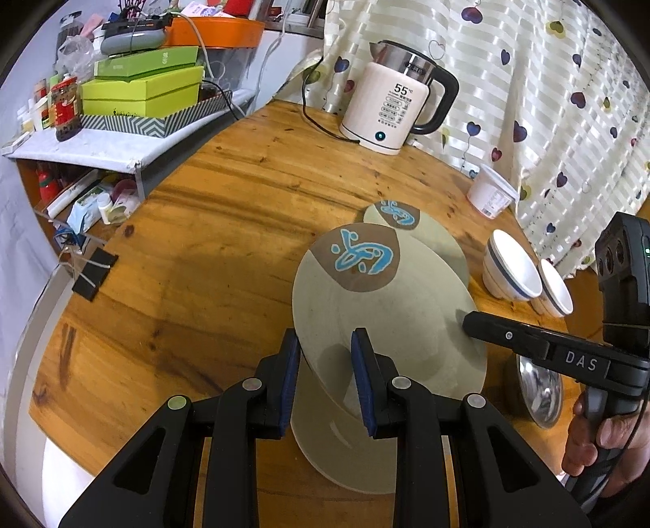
Input: Please report the distance between the lens and the wooden table at (223, 228).
A) 4.3 inches
B) 18.4 inches
C) 2.1 inches
D) 8.9 inches
Output: D)
Input: i need the depth for the lifted green plate at (386, 316)
A) 6.1 inches
B) 3.6 inches
Output: A)
Input: Range to pixel (359, 130)?
A) 4.4 inches
B) 8.7 inches
C) 17.3 inches
D) 34.3 inches
Output: C)
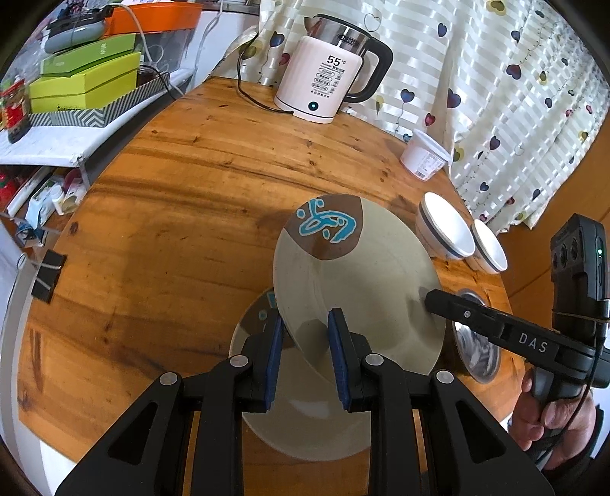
Input: Please report the distance between the lens and pixel (330, 135).
A) 1.8 inches
B) 16.9 inches
C) 7.9 inches
D) 3.7 inches
Output: B)
Input: i need the depth for pixel (136, 303)
A) 5.9 inches
B) 4.0 inches
C) 2.7 inches
D) 1.8 inches
Output: A)
Input: Range to pixel (178, 366)?
A) 5.5 inches
B) 10.4 inches
Output: A)
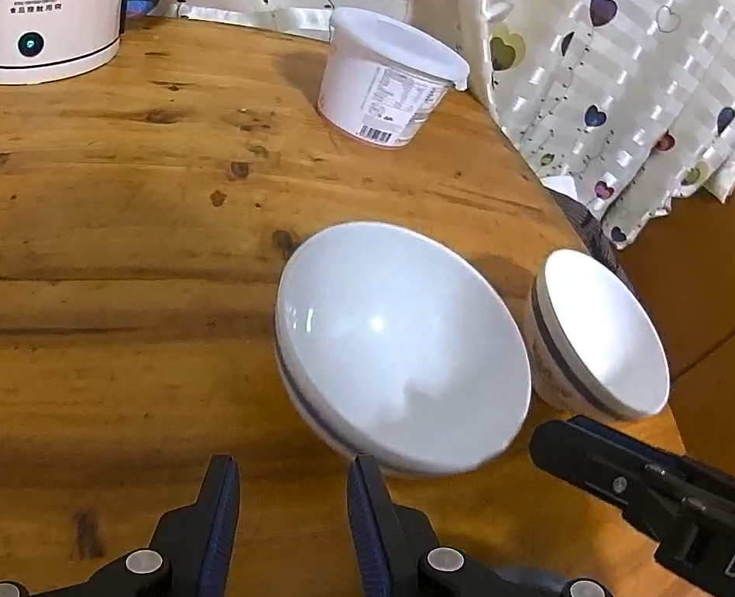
Input: Please report the distance between the lens and the striped bowl at (602, 334).
A) 11.6 inches
B) 22.6 inches
C) 5.9 inches
D) 3.0 inches
Output: A)
Input: i need the depth for pixel (124, 53)
A) 13.6 inches
B) 6.5 inches
C) 3.1 inches
Output: A)
Input: Range to the lidded white tub at (386, 78)?
A) 12.9 inches
B) 45.8 inches
C) 86.3 inches
D) 24.3 inches
Output: A)
